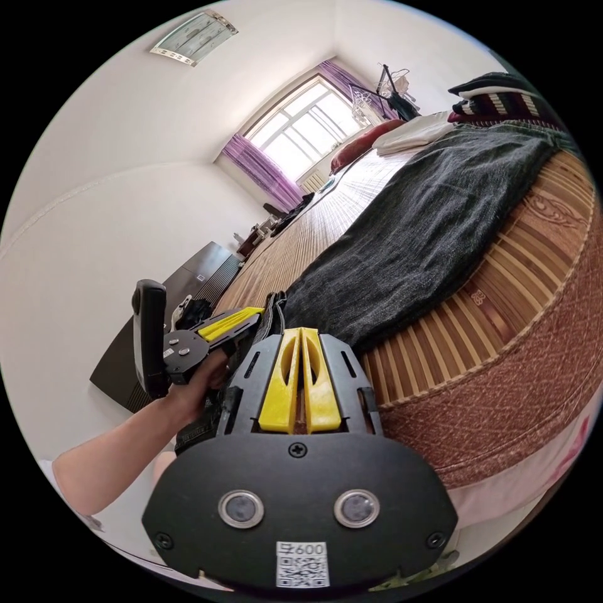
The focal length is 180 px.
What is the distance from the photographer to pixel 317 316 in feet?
0.899

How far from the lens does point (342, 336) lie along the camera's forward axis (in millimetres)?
201
